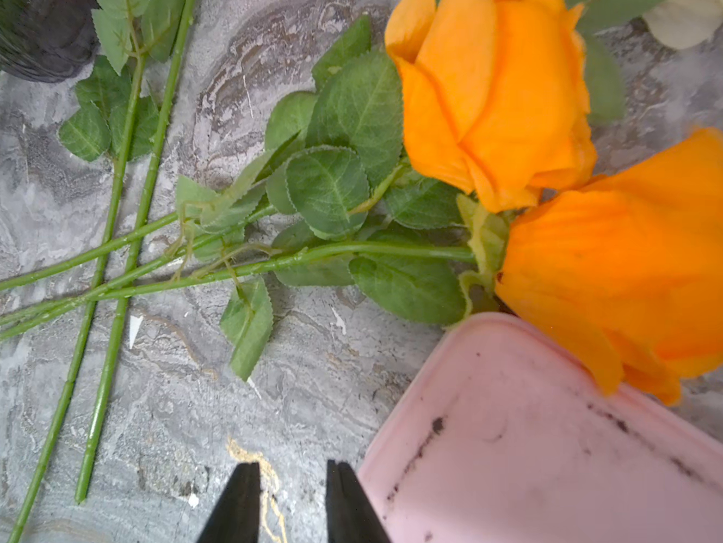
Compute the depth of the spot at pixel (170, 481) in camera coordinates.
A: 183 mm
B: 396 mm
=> A
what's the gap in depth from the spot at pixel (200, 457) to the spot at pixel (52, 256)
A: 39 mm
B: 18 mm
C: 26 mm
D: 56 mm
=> A
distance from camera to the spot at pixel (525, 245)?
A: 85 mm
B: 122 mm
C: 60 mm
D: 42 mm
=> B
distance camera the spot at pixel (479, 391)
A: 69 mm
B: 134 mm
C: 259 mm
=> B
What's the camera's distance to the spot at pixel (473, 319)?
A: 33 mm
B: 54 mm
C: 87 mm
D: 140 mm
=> D
